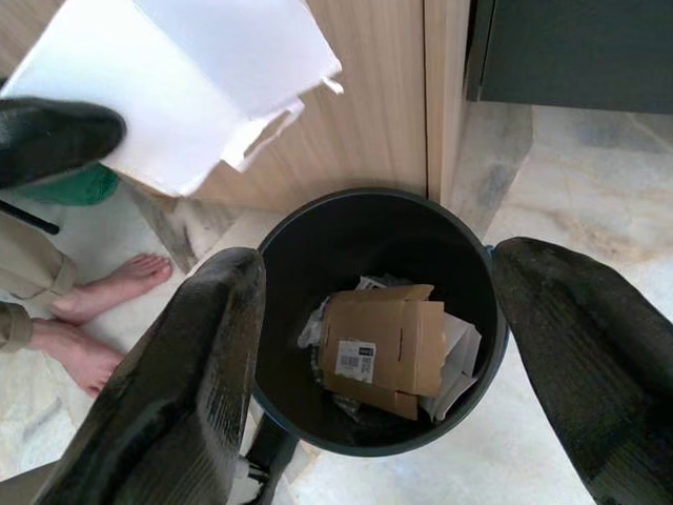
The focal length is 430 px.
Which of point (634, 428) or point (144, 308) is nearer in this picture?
point (634, 428)

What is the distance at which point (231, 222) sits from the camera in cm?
85.4

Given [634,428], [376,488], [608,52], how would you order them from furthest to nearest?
[376,488]
[608,52]
[634,428]

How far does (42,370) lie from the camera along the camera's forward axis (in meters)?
0.845

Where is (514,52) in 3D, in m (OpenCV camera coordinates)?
(0.207, -0.222, 0.475)

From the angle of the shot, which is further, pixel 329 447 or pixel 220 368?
pixel 329 447

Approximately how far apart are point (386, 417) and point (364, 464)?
0.175 m

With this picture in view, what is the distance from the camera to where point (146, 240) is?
89.2cm

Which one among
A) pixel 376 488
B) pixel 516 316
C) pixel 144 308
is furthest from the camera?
pixel 144 308

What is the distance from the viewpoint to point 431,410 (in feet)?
1.514

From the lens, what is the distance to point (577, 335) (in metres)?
0.067

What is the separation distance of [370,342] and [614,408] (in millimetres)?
507

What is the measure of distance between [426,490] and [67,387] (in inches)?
27.31

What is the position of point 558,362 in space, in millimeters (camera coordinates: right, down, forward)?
(40, 20, 73)

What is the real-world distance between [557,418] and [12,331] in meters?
0.899

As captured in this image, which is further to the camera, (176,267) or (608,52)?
(176,267)

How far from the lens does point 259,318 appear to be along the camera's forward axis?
90 mm

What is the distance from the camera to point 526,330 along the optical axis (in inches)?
3.34

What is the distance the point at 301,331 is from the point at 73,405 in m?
0.514

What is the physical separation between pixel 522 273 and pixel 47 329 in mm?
914

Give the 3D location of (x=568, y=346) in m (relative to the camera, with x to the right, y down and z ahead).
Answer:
(0.039, 0.017, 0.070)

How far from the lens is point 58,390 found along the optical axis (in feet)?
2.697

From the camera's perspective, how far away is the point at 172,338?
0.204ft
